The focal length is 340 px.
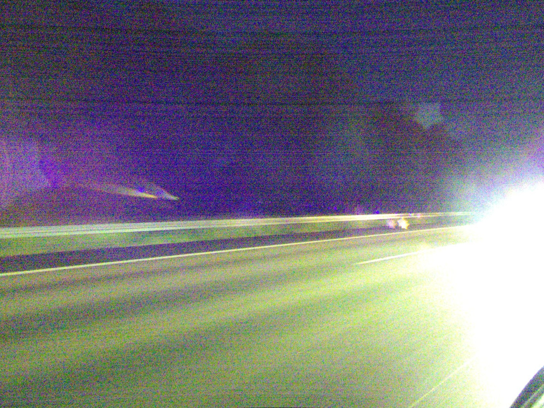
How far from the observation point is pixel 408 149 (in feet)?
100

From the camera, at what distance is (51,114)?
15.2 m

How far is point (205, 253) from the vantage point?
9838 millimetres

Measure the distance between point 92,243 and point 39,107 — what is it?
22.8ft

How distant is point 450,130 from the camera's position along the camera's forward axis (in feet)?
130

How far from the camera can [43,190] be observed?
15.5 m

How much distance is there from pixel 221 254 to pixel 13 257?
17.8 feet

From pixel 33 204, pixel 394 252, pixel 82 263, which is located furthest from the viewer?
pixel 33 204

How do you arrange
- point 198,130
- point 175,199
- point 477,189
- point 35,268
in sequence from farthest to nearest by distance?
1. point 477,189
2. point 175,199
3. point 198,130
4. point 35,268

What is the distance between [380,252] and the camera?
994 cm

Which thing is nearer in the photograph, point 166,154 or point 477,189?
point 166,154

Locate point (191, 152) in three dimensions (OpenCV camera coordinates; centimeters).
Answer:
(-529, -322, 2226)

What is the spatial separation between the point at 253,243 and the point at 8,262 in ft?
22.6

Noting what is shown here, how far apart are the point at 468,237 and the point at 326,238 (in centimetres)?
601

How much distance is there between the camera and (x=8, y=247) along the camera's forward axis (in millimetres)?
9725

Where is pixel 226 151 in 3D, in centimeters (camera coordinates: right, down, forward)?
(-377, -425, 2825)

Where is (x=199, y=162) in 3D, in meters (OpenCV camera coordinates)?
(-4.74, -2.65, 22.32)

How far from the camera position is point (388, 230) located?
17.9 meters

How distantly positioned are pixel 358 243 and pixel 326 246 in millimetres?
1616

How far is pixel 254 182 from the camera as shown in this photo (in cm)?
2462

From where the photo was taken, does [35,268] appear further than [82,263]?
No

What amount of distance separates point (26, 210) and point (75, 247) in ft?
18.8

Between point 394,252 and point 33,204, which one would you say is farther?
point 33,204
